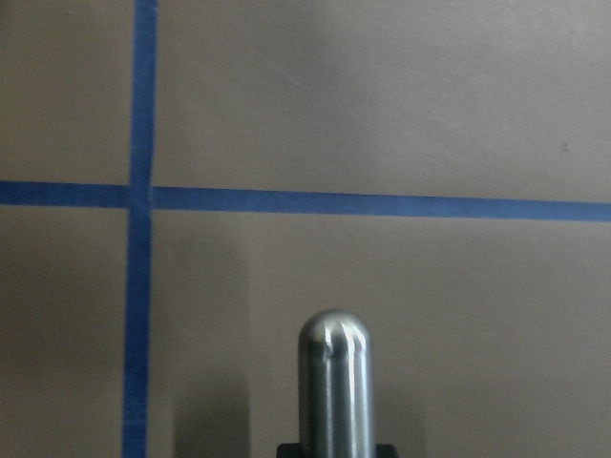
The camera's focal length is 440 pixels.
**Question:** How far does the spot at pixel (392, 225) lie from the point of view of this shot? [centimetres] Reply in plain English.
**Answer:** The range from the camera to the spot at pixel (392, 225) is 20.8 centimetres.

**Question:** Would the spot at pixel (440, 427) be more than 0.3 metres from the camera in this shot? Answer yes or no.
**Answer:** no

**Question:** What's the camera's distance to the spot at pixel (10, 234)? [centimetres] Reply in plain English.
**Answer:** In this image, the depth of the spot at pixel (10, 234) is roughly 18.1 centimetres.

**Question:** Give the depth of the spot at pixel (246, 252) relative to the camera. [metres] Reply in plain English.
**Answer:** The spot at pixel (246, 252) lies at roughly 0.195 metres from the camera.

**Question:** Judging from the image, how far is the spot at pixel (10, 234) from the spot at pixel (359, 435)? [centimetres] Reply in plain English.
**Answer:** Straight-line distance, the spot at pixel (10, 234) to the spot at pixel (359, 435): 15.7 centimetres.

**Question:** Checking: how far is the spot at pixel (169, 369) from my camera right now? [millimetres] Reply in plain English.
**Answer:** Looking through the camera, the spot at pixel (169, 369) is about 186 millimetres away.

